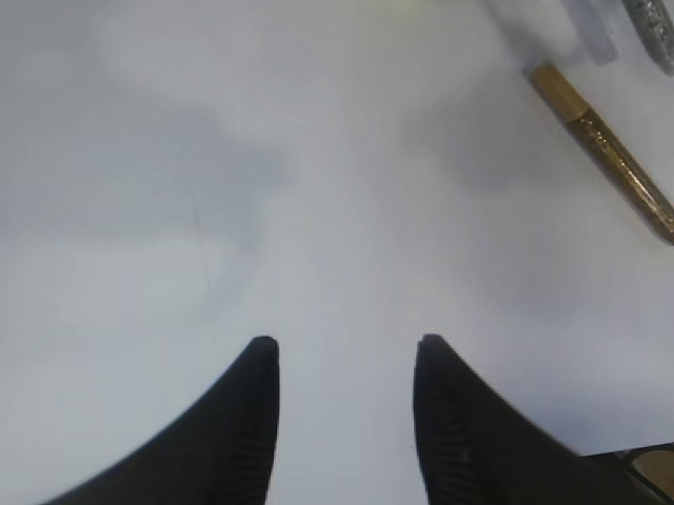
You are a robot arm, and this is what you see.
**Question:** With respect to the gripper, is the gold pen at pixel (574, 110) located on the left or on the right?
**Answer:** right

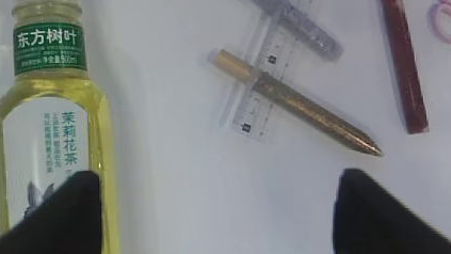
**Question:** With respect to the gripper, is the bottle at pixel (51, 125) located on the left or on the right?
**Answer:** left

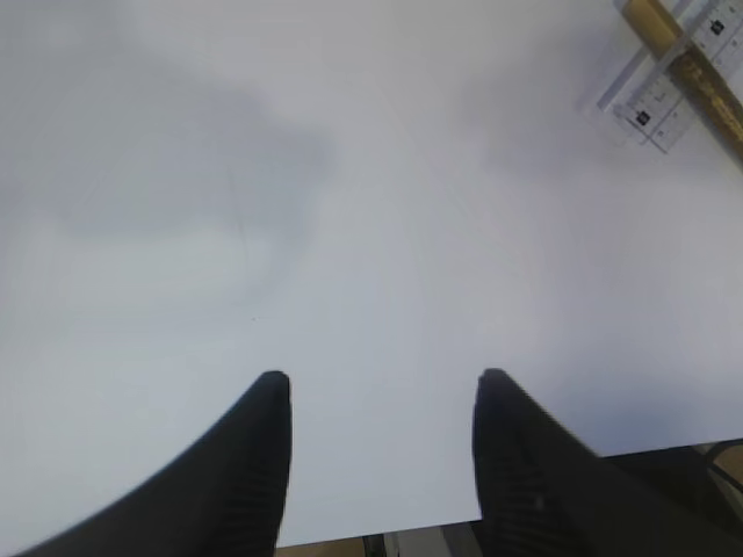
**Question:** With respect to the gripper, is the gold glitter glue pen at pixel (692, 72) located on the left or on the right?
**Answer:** right

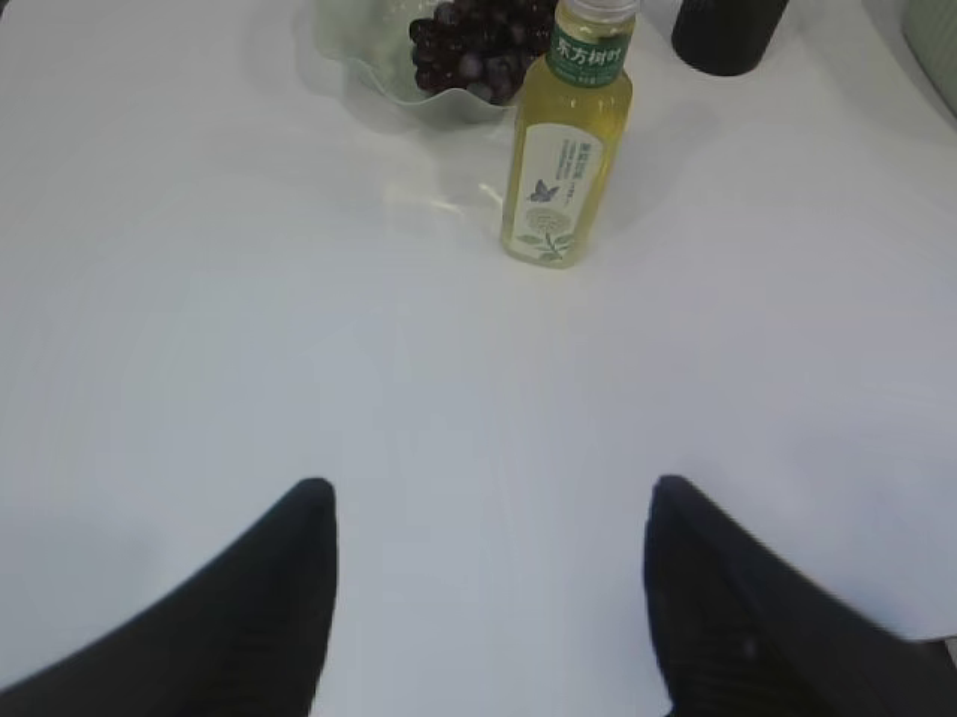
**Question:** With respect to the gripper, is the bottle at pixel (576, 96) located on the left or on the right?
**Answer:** right

